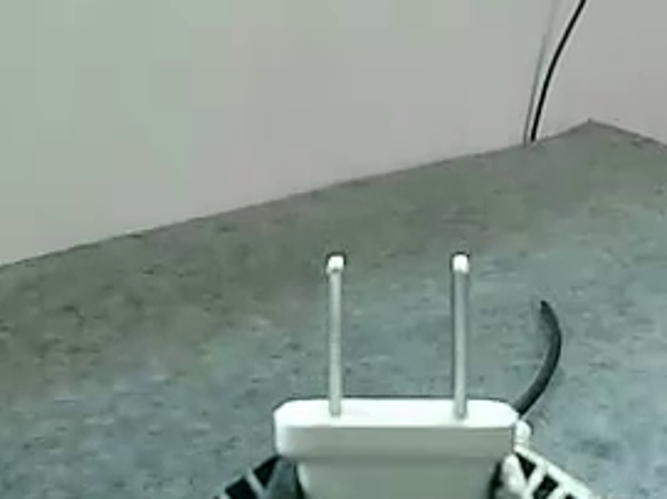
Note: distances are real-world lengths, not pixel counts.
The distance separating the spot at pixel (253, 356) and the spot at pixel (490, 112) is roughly 298 mm.
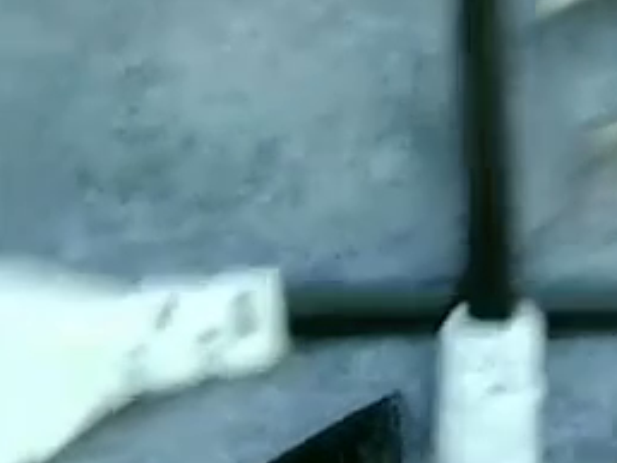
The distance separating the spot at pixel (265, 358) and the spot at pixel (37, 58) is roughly 33 mm.
